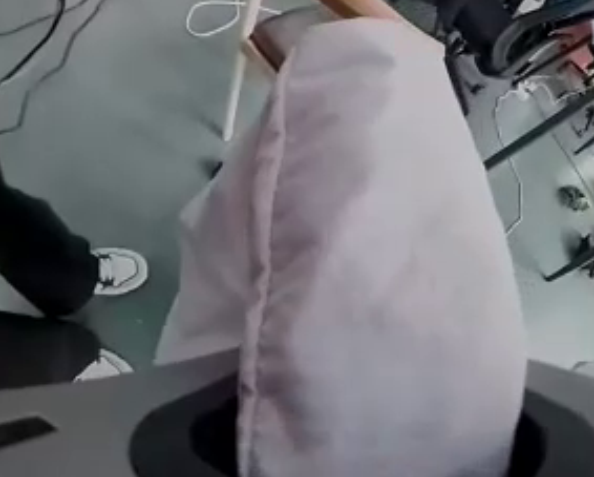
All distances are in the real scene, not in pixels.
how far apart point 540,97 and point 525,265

approximately 1.56 metres

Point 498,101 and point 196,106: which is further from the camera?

point 498,101

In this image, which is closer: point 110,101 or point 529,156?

point 110,101

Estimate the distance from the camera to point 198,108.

approximately 1.10 metres

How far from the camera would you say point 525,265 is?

approximately 1.21 metres

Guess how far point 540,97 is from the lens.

approximately 1.78 metres

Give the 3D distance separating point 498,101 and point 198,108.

approximately 1.72 metres

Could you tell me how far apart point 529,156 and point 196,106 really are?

approximately 1.78 metres

